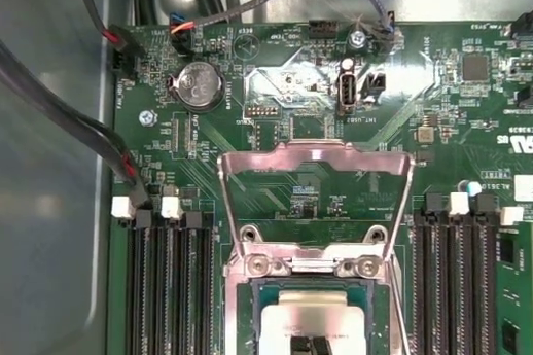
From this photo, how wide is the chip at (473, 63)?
1.1 centimetres
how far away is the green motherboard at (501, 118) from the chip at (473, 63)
2.8 centimetres
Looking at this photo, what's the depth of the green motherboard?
17.8 centimetres
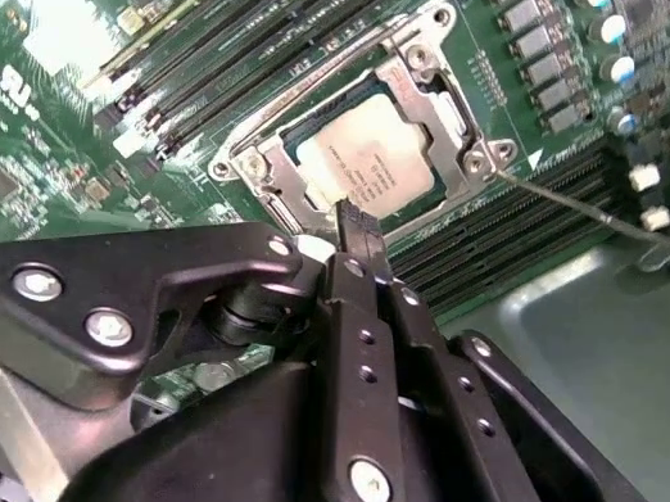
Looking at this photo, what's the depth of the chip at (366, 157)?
18.6 centimetres
